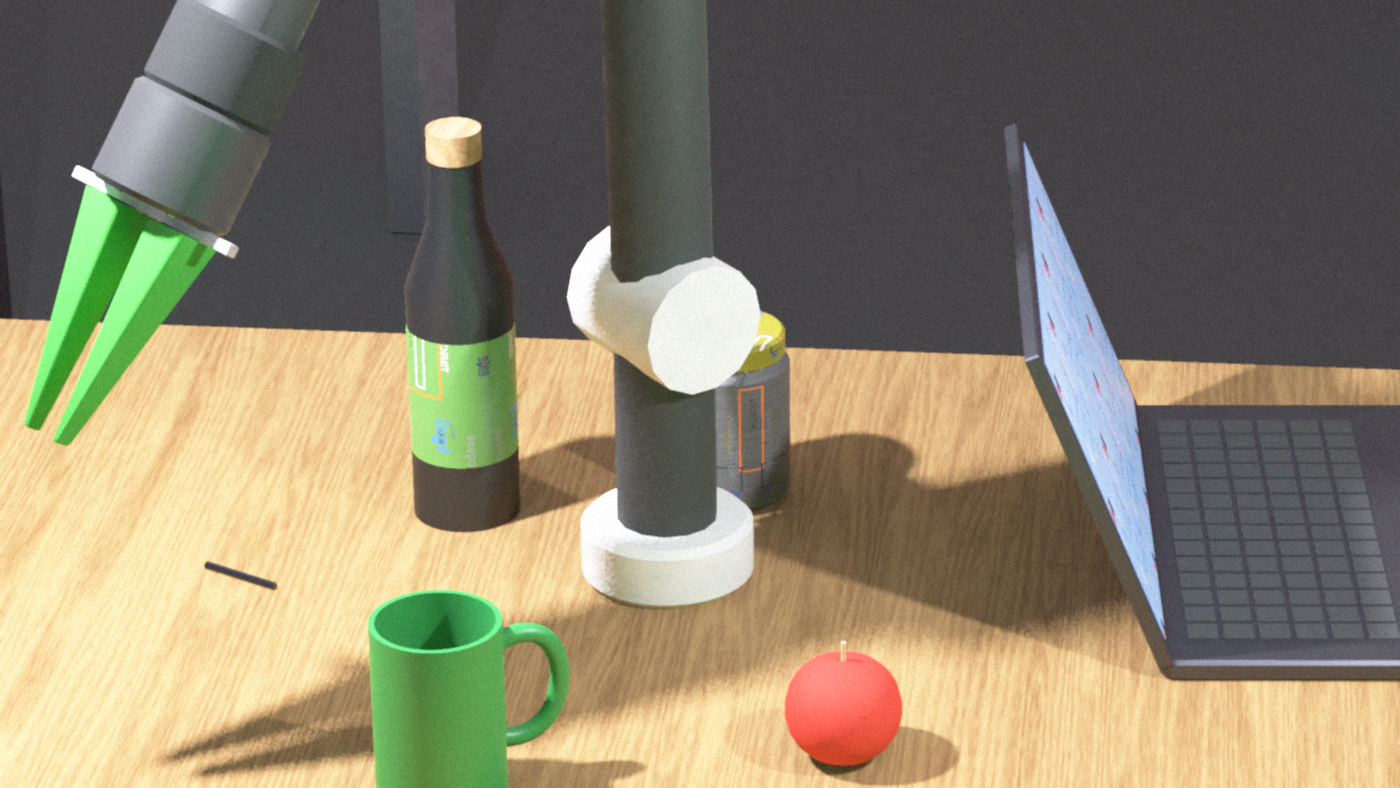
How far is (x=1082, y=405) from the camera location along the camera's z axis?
2436 mm

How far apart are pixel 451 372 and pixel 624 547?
0.472 ft

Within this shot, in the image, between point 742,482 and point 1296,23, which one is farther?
point 1296,23

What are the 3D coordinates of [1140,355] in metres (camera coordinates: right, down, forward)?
(0.456, -0.040, 4.800)

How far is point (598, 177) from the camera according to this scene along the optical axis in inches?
206.62

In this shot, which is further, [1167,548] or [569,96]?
[569,96]

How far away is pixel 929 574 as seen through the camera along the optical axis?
8.308 ft

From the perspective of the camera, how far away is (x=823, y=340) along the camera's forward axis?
15.890 feet

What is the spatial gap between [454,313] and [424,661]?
1.053ft

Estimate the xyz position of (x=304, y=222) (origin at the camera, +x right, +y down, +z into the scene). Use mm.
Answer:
(-439, -190, 5142)

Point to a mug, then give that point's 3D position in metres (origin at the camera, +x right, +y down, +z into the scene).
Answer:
[450, 690], at (-0.122, 0.145, 2.265)

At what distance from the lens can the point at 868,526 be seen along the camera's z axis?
2.585 metres

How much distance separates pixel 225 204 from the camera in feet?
7.393

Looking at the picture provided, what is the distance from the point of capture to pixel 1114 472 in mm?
2465

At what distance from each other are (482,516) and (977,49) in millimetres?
3085

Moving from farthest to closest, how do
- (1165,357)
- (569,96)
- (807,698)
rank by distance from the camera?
1. (569,96)
2. (1165,357)
3. (807,698)

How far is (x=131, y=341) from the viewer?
226.2cm

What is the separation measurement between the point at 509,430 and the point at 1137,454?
352 mm
